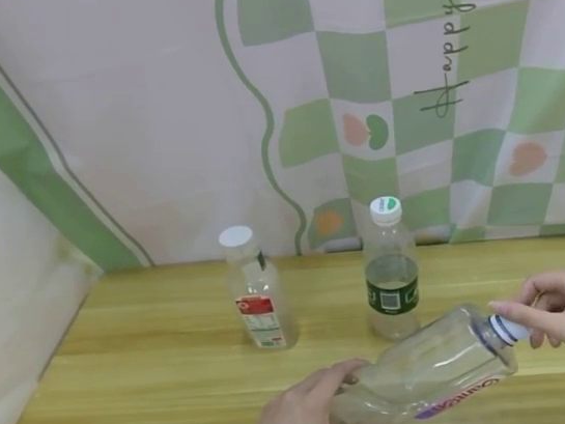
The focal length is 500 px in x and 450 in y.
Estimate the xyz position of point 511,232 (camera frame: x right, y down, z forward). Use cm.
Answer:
(35.9, 3.4, 73.5)

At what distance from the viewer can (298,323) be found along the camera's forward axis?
69.4cm

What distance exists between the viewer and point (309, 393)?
436 mm

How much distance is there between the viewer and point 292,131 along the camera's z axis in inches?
25.87

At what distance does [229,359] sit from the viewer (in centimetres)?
67.9

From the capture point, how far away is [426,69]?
576mm

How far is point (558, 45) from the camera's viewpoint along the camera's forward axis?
54.3 cm

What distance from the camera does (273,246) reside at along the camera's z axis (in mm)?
806

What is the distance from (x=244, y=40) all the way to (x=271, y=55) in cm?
3.2

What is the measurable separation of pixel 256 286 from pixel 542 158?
1.370 feet

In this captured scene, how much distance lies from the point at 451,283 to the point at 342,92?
0.334 metres

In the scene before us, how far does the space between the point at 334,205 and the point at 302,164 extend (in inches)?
3.70

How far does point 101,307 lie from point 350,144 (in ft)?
1.554

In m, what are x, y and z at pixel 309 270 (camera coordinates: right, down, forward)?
(0.044, 0.103, 0.790)

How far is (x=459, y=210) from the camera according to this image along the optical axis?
0.726 meters

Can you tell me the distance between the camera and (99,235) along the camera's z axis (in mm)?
797

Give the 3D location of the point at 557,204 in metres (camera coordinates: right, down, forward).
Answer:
(0.395, -0.016, 0.668)
